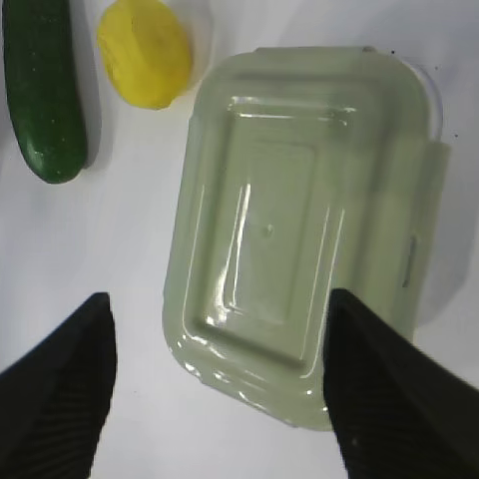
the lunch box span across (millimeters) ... 109
